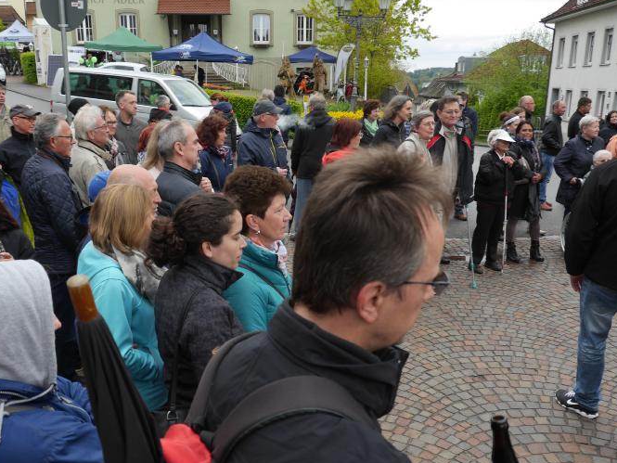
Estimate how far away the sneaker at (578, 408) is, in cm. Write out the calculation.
Edges: (556, 390), (594, 419)
Physical span across the line of sight ≈ 30.6 cm
Apparent span = √((594 − 556)² + (419 − 390)²) = 48 px
Focal length ≈ 600 px
Distance from the camera = focal length × physical span / apparent span = 600 × 30.6 / 48 = 382.5 cm
